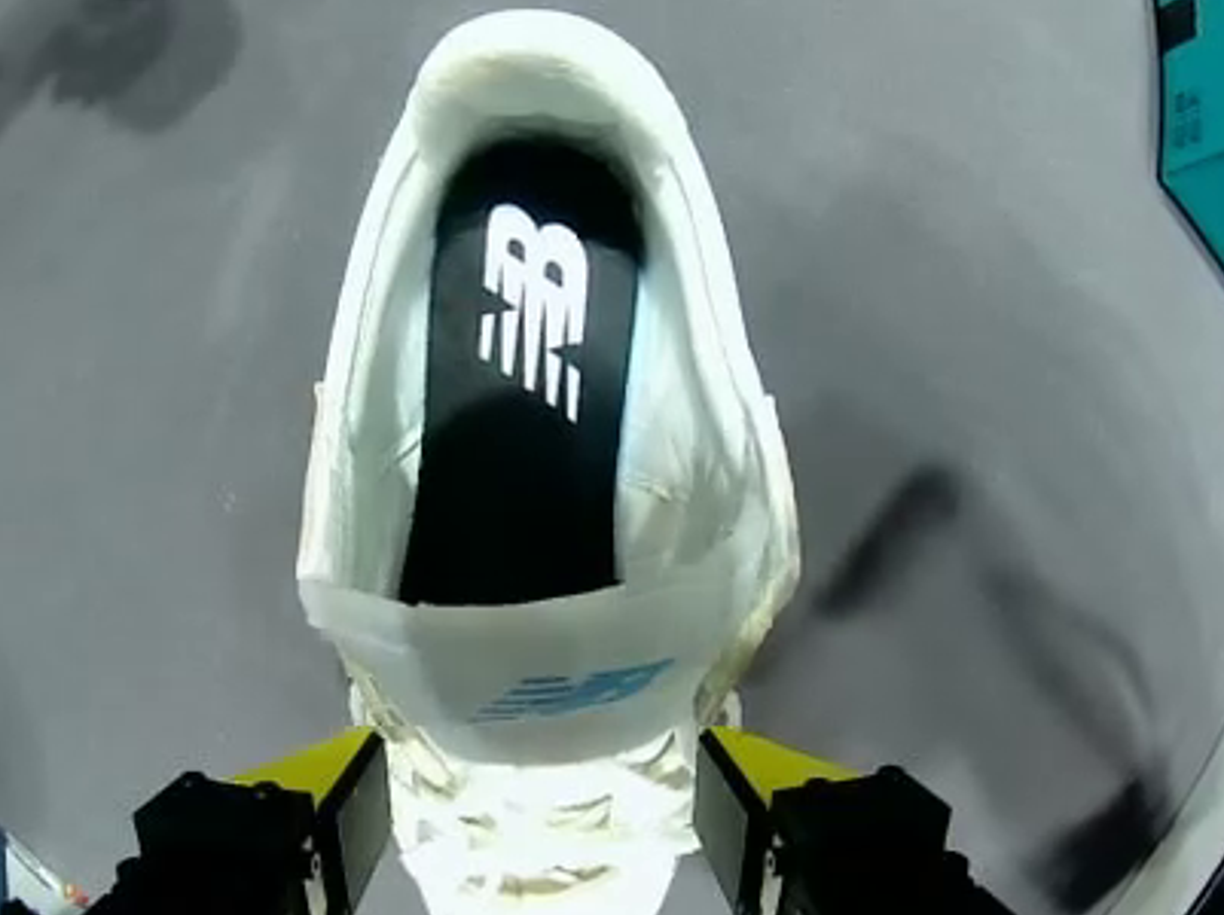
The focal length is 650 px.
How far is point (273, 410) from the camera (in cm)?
21.7
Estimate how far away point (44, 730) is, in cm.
23.1
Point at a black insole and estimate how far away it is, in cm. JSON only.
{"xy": [538, 239], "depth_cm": 16.8}
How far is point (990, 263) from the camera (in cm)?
20.8
